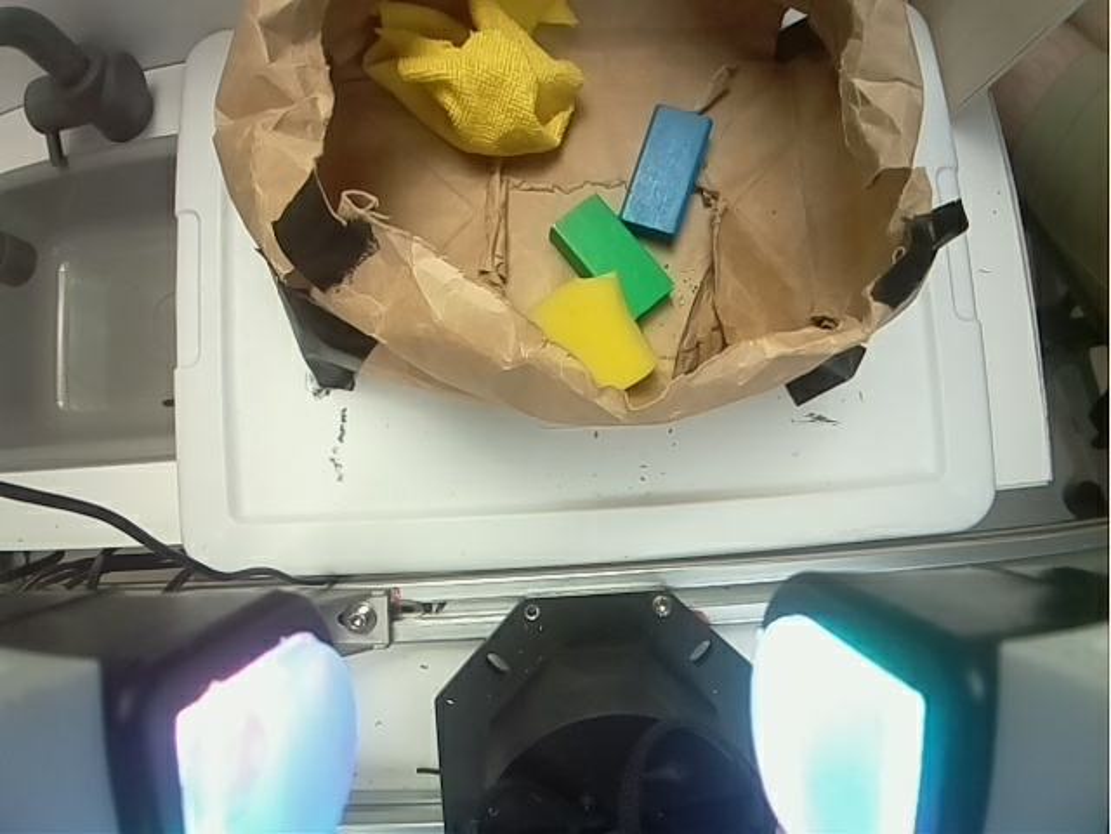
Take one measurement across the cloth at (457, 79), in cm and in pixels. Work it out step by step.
True size ~ 10.4 cm
Edge pixels: (372, 79), (584, 79)
Size in the image = 584 - 372 = 212 px
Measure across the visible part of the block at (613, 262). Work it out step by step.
True size ~ 6.3 cm
Edge pixels: (569, 210), (652, 309)
Size in the image = sqrt((652 - 569)**2 + (309 - 210)**2) = 129 px
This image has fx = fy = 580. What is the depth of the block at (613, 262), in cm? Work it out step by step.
Distance = focal length * true size / size in the image = 580 * 6.3 / 129 = 28.3 cm
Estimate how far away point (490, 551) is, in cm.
28.8
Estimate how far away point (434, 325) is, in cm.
18.0
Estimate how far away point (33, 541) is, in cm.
29.6
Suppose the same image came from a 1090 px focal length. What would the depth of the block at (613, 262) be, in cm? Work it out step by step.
Distance = focal length * true size / size in the image = 1090 * 6.3 / 129 = 53.2 cm
